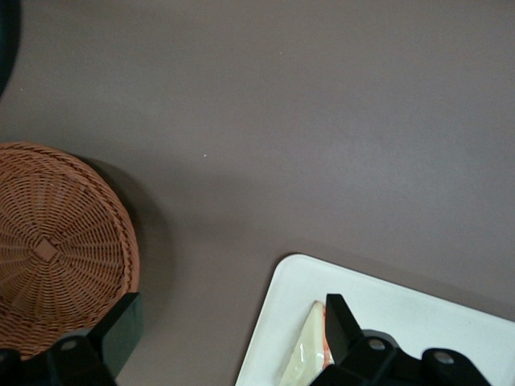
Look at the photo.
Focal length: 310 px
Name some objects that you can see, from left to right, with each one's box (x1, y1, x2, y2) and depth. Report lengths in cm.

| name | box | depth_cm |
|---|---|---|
| brown wicker basket | [0, 142, 139, 359] | 42.9 |
| white tray | [236, 254, 515, 386] | 43.0 |

